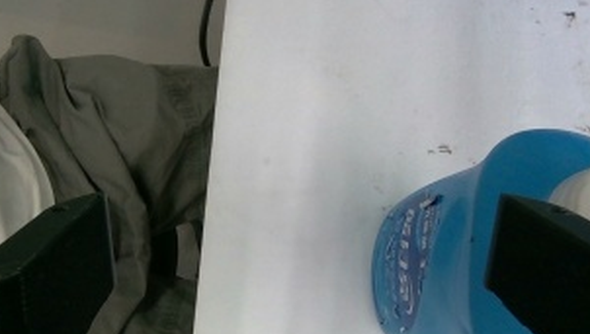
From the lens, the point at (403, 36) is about 329 mm away.
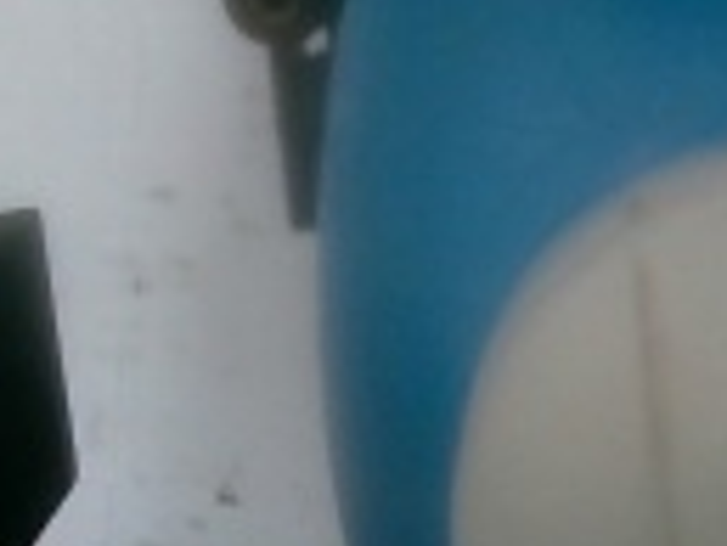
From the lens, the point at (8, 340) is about 107 mm away.
